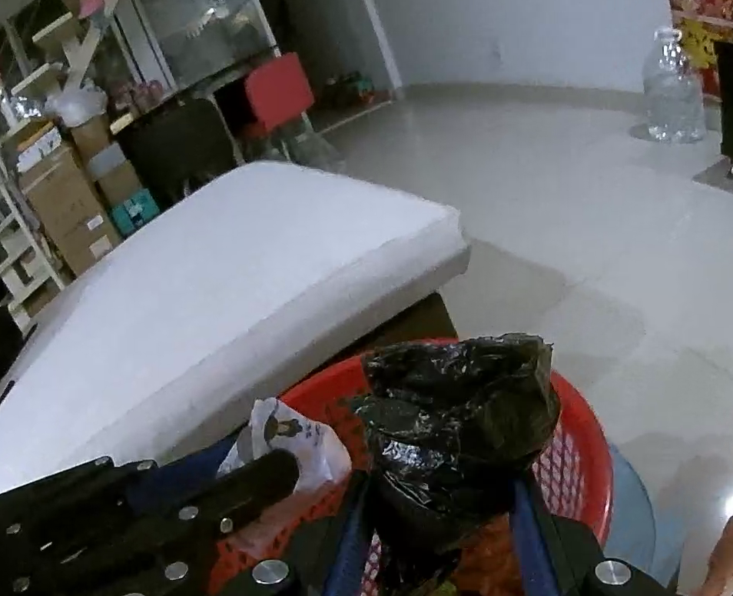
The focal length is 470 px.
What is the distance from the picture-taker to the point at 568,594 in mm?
61

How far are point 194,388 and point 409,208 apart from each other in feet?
1.00

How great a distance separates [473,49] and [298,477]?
2.95 metres

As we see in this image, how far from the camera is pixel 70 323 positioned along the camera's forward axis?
2.382 feet

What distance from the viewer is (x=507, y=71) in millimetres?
2432

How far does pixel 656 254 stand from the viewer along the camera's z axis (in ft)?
3.18

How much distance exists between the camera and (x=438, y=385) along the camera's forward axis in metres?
0.10

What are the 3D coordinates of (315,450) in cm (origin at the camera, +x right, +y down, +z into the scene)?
(-2.0, 5.6, 17.1)

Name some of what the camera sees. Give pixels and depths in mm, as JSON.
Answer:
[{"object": "crumpled black plastic bag", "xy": [459, 425], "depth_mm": 97}]

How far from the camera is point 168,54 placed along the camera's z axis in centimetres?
283.8

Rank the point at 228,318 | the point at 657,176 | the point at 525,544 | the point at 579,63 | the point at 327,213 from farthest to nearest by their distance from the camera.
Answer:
the point at 579,63 > the point at 657,176 > the point at 327,213 > the point at 228,318 > the point at 525,544

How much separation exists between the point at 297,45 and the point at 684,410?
5.01m

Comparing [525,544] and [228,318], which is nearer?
[525,544]

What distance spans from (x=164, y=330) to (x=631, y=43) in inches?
81.30

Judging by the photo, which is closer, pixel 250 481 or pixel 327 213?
pixel 250 481

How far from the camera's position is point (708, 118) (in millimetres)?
1396

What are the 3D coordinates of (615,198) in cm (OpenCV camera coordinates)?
(71.3, -31.7, 123.6)

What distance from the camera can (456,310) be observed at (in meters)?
1.08
